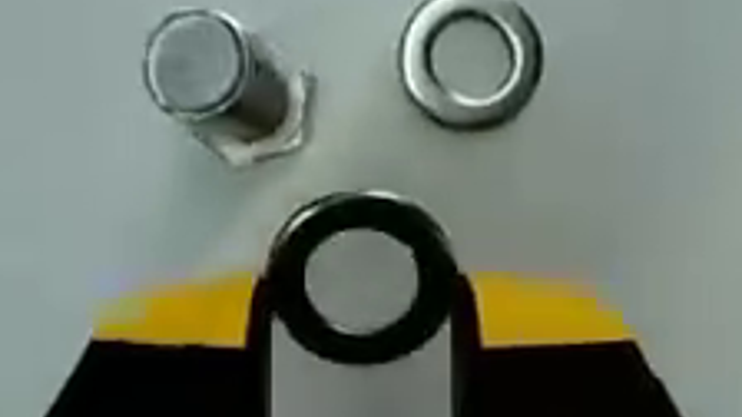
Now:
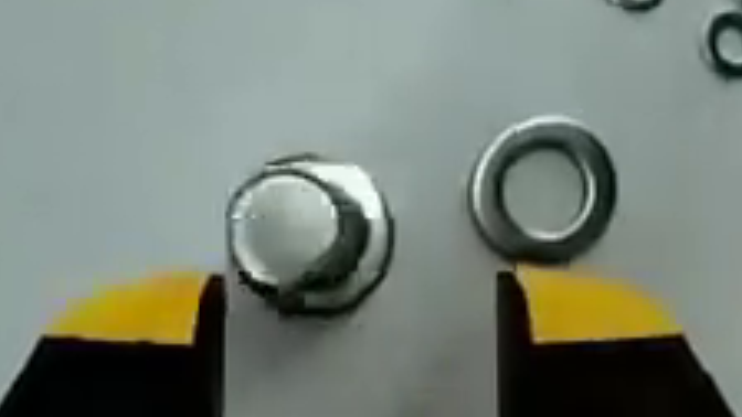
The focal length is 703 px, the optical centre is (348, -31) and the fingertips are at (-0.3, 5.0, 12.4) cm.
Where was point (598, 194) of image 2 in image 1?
[525, 62]
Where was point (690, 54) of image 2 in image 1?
out of view
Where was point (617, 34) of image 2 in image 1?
out of view
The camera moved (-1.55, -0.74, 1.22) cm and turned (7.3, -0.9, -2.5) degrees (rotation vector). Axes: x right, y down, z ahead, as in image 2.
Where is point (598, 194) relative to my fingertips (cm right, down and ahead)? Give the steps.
In image 1: (525, 62)
Lens distortion: too large to triangulate
Depth by eye ≈ 15.8 cm
Right of the camera ≈ 6.1 cm
Down from the camera ≈ 5.5 cm
From the fingertips = (right, down, depth) - fingertips = (6.1, 5.5, 15.8) - (-0.3, 5.0, 12.4) = (6.4, 0.5, 3.4) cm
Between the fingers? no
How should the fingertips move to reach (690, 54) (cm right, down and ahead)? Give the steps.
In image 1: out of view, so can't triangulate
Depth by eye ≈ 17.3 cm
Right of the camera ≈ 9.2 cm
Down from the camera ≈ 2.3 cm
From the fingertips = (right, down, depth) - fingertips = (9.2, 2.3, 17.3) - (-0.3, 5.0, 12.4) = (9.5, -2.7, 4.9) cm
Between the fingers? no
